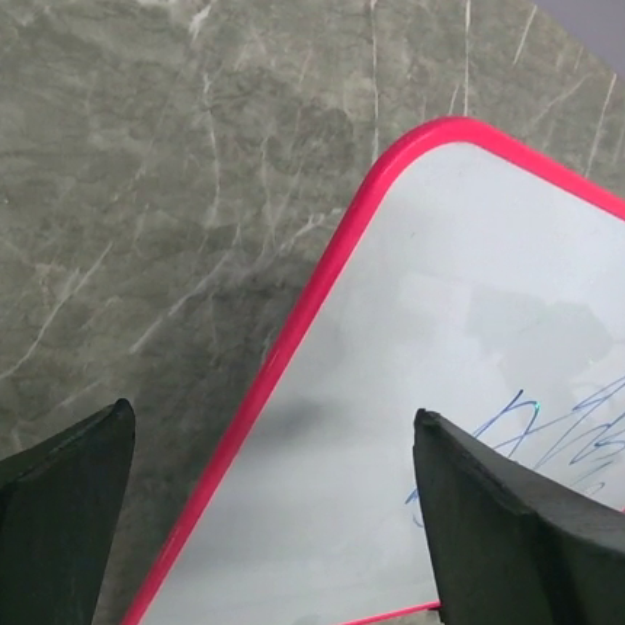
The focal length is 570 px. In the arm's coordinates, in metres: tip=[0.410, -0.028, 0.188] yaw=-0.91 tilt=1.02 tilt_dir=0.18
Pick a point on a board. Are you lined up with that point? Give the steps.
Board: at (589, 340)
Going straight down, the gripper lands at: (80, 380)
Error right in the image ~ 0.170 m
Error up in the image ~ 0.023 m
Image right, in the arm's axes = (cos(yaw), sin(yaw)) = (cos(-0.91), sin(-0.91)) = (0.614, -0.790)
Image up, in the arm's axes = (-sin(yaw), cos(yaw)) = (0.790, 0.614)
Move = error right * image right + error up * image up = 0.170 * (0.614, -0.790) + 0.023 * (0.790, 0.614) = (0.123, -0.120) m
Target = tip + move = (0.410, -0.028) + (0.123, -0.120) = (0.533, -0.148) m
Length of the move = sqrt(0.123**2 + (-0.120)**2) = 0.172 m
Lined up (within 0.02 m)? 0.172 >= 0.02, so no
